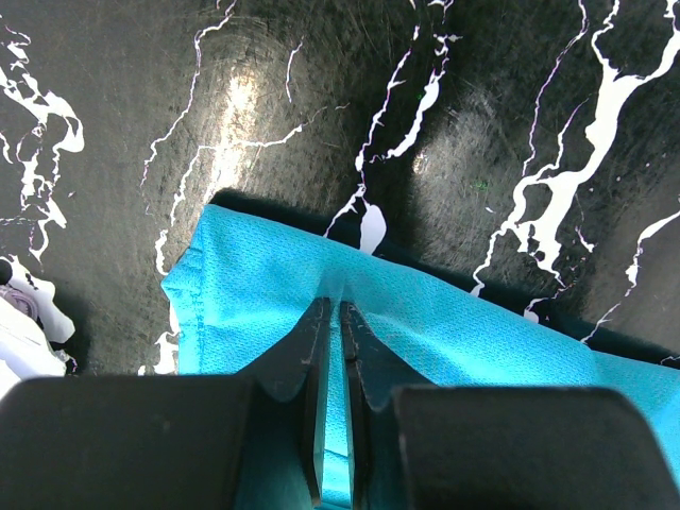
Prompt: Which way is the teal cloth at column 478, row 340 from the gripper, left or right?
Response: right

